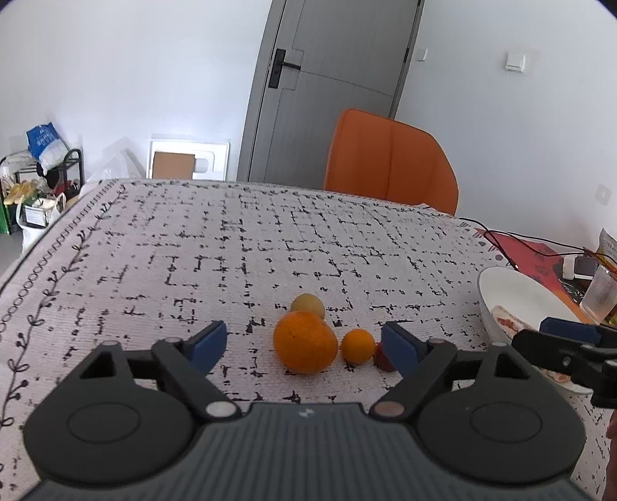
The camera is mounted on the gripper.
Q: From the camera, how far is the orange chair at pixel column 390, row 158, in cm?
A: 77.8cm
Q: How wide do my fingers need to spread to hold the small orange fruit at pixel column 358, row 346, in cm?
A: 2.6cm
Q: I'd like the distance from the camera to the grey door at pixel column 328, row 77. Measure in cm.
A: 139.1cm
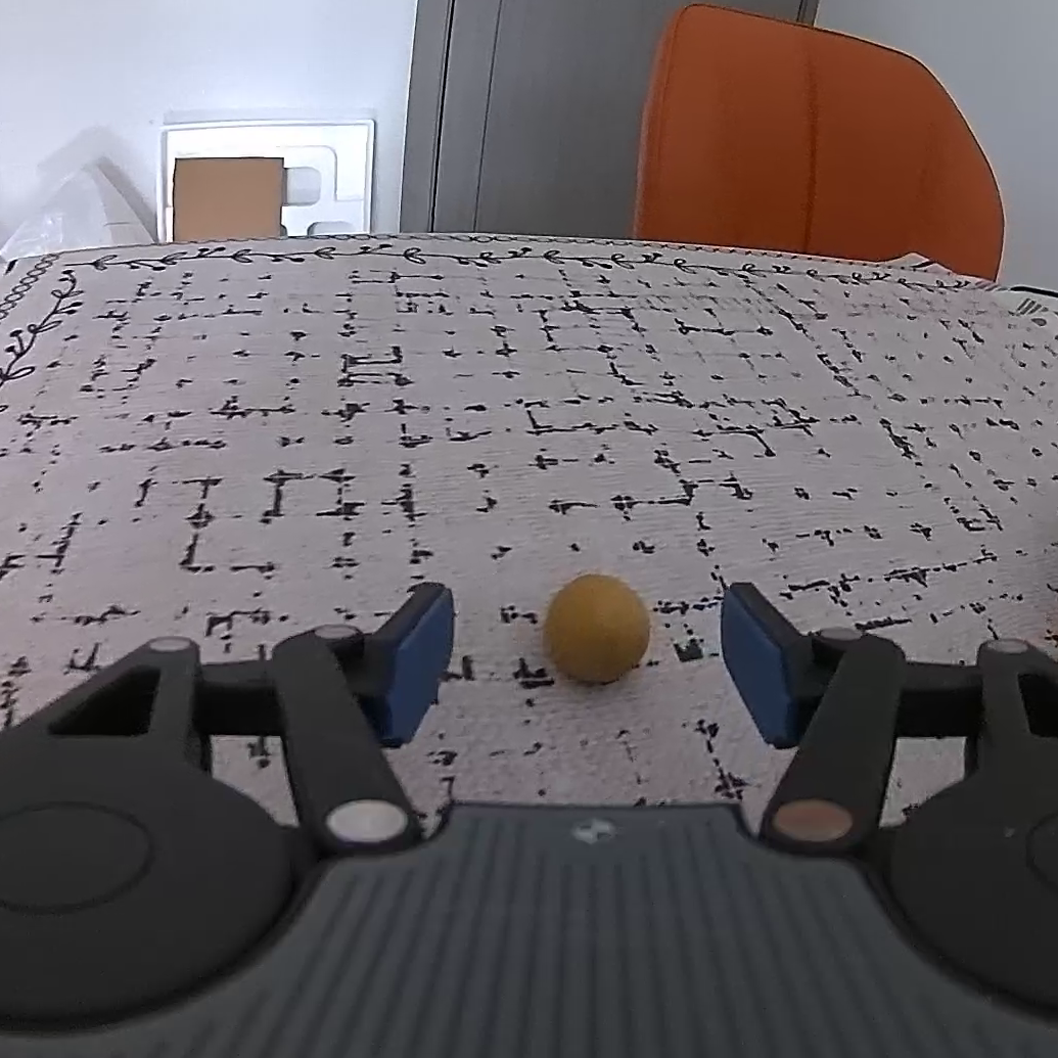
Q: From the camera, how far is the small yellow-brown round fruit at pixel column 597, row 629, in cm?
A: 18.0cm
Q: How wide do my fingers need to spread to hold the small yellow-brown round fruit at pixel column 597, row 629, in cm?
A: 2.7cm
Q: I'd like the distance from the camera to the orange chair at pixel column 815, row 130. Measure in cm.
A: 74.5cm
